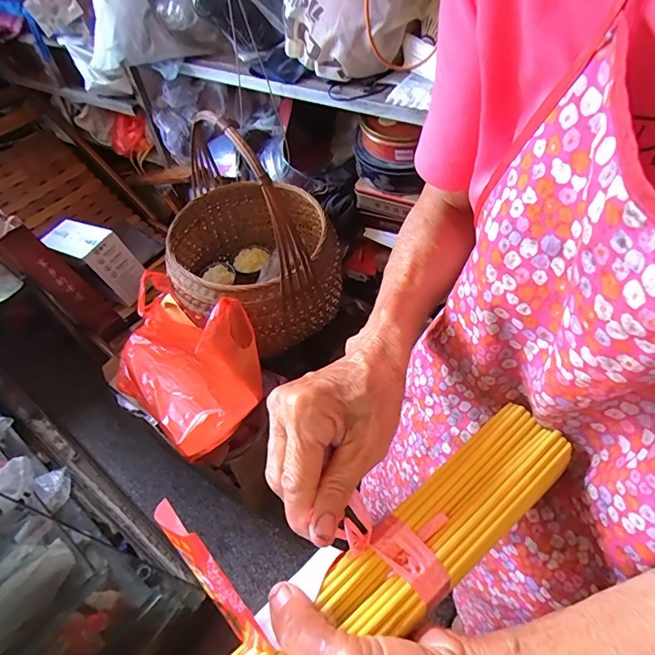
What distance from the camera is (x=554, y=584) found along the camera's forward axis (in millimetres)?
307

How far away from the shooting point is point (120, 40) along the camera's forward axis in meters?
1.08

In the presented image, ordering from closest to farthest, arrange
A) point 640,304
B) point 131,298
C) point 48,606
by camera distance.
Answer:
point 640,304 < point 48,606 < point 131,298

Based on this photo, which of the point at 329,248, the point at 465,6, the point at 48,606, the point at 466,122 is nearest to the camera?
the point at 465,6

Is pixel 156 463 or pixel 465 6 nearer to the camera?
pixel 465 6

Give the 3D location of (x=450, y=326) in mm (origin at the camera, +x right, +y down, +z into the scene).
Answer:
(92, -1, 322)

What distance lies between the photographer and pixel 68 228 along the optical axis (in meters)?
1.29

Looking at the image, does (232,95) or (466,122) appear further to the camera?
(232,95)

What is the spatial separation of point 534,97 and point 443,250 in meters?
0.15

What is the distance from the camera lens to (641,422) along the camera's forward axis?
235 millimetres

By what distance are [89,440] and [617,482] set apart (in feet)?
4.87

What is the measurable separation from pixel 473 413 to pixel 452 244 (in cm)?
14.1

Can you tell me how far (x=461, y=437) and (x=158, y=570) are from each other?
92.3cm

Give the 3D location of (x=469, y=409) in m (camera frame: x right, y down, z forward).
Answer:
(0.117, 0.067, 0.352)

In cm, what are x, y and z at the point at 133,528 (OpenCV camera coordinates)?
(-47.4, 49.2, 104.9)

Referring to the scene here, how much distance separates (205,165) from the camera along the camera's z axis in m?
1.15

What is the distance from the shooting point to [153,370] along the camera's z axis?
3.318 feet

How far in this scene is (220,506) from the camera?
122.5 centimetres

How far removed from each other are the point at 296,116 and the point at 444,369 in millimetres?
975

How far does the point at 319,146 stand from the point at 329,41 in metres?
0.38

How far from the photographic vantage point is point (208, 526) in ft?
3.92

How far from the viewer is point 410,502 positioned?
0.27m

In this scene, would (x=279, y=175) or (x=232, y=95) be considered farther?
(x=232, y=95)
